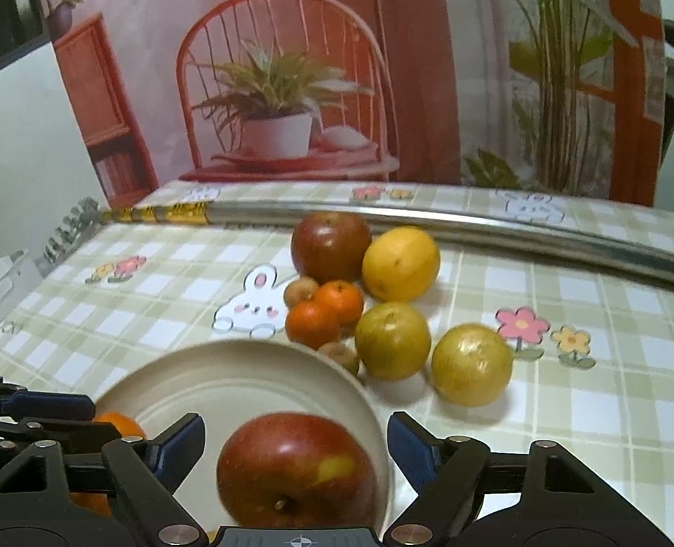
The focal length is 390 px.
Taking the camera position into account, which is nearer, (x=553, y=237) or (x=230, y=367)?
(x=230, y=367)

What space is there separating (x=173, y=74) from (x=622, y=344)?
32.52 inches

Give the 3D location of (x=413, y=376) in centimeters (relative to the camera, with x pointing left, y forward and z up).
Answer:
(-5.0, 24.2, -6.4)

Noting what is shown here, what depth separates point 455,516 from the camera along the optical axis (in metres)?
0.059

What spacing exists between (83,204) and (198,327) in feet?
1.643

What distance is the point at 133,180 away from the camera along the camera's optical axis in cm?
85.4

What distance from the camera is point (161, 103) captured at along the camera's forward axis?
723 mm

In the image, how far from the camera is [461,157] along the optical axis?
2.165 feet

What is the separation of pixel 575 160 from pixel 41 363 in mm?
815

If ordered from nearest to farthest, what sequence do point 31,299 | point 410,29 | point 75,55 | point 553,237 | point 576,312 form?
point 576,312 → point 553,237 → point 31,299 → point 410,29 → point 75,55

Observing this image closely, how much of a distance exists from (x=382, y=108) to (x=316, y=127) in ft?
0.414

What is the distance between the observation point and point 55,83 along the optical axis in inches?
37.40

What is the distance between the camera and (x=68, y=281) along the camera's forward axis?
427mm

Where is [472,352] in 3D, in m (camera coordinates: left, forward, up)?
(-0.074, 0.203, -0.041)

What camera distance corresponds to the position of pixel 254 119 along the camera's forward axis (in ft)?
2.336

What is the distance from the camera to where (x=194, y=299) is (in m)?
0.351

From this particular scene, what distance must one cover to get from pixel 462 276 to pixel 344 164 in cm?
46.3

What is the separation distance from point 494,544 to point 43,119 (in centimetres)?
149.5

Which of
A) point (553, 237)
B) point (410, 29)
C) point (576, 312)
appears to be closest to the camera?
point (576, 312)

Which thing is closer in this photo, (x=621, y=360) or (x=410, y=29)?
(x=621, y=360)

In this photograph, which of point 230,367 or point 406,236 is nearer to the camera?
point 230,367

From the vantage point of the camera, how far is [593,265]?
1.019 feet

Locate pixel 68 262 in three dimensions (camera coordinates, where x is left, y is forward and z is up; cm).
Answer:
(38.4, 47.6, 2.8)
